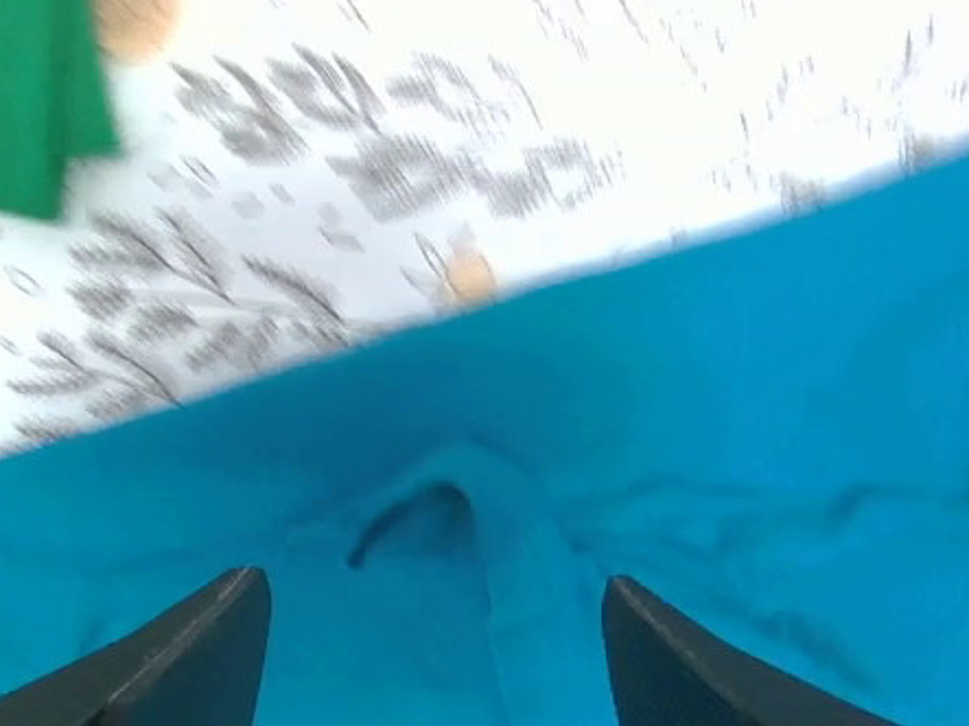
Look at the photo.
[request] You're trying to reach the teal-blue t-shirt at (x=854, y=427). Move left or right?
[reply] right
